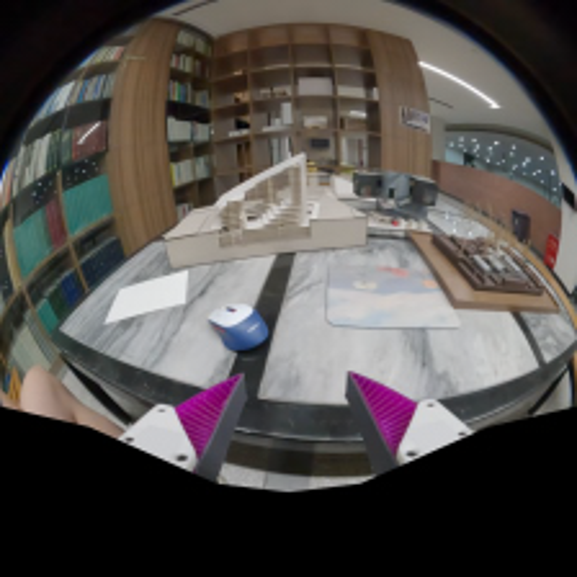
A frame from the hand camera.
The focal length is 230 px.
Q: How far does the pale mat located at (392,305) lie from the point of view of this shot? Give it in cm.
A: 38.2
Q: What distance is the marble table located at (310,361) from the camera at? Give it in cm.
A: 29.4
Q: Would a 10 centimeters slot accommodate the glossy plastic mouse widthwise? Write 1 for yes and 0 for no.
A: 1
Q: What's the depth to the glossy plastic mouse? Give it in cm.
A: 31.0
